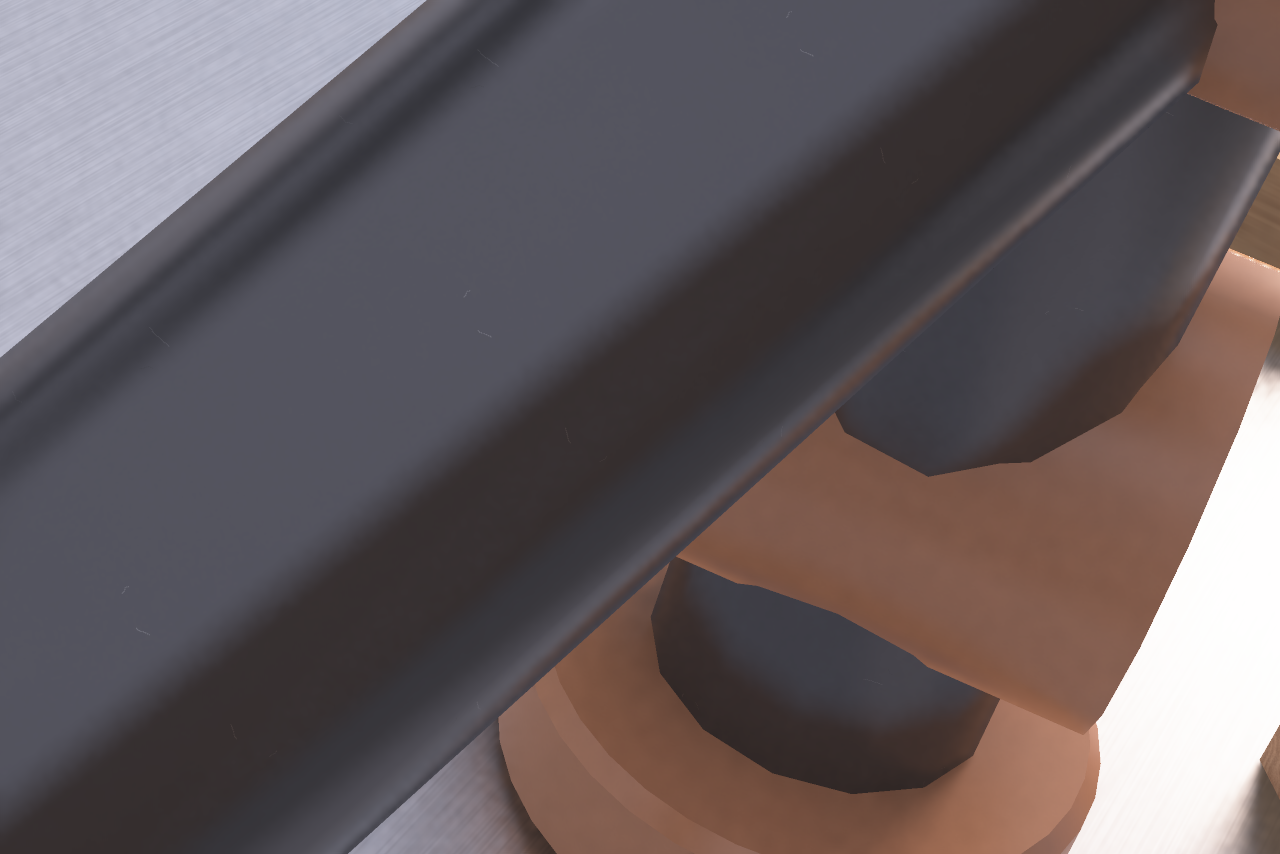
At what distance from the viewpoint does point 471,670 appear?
32.1 centimetres

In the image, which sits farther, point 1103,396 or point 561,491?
point 1103,396

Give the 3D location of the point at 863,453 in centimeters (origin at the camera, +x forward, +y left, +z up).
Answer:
(48.6, -4.2, -0.5)

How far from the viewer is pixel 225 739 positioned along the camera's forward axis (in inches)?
11.98

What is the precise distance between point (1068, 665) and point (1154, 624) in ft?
0.629

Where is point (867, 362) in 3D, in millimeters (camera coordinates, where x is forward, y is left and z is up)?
(344, -31, 9)

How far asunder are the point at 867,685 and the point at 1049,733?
0.070m

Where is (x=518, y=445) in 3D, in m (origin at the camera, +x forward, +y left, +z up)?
(0.311, 0.015, -0.002)

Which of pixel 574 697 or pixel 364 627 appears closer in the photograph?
pixel 364 627

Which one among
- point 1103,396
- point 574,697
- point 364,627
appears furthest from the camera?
point 574,697

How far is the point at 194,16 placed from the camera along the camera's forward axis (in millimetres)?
794

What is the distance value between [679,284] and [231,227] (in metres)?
0.056

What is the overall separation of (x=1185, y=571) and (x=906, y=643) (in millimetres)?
207

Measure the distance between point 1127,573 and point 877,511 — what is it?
0.048 metres

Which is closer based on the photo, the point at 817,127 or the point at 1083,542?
the point at 817,127

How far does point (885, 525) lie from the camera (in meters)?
0.489

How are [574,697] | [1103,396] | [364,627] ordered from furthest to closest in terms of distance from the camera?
[574,697] → [1103,396] → [364,627]

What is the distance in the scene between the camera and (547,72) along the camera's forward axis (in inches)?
12.50

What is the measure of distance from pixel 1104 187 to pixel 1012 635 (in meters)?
0.119

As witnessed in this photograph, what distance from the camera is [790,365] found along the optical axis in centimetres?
32.9

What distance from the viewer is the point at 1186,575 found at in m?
0.699

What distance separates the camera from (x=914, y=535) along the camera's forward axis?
48.8 centimetres

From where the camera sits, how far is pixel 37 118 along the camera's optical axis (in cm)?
73.0
